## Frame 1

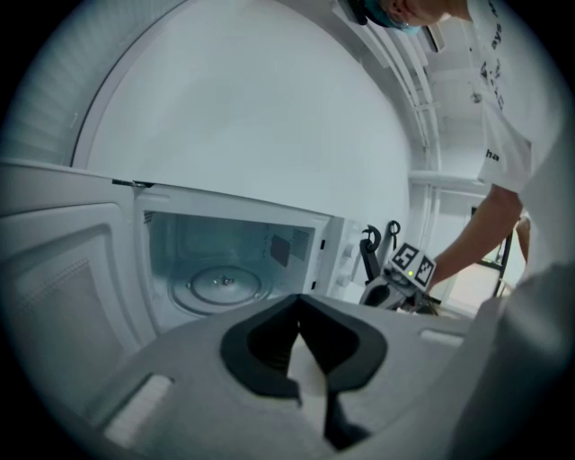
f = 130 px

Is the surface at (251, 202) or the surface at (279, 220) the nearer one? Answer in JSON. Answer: {"estimate": "surface at (251, 202)"}
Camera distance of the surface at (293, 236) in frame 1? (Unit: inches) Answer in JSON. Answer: {"estimate_in": 13.7}
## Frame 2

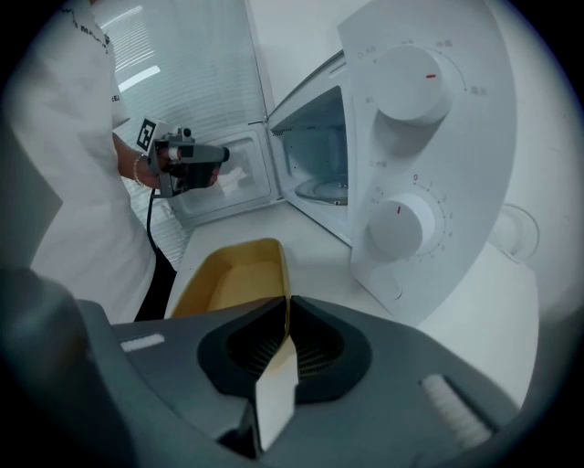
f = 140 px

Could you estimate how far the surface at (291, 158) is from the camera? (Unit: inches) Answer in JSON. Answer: {"estimate_in": 16.1}
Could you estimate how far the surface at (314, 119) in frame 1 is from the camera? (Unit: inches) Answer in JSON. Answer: {"estimate_in": 24.3}
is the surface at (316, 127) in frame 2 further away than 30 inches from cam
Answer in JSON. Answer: {"estimate": false}
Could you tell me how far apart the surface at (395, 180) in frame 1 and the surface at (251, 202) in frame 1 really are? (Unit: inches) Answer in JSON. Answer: {"estimate_in": 80.0}
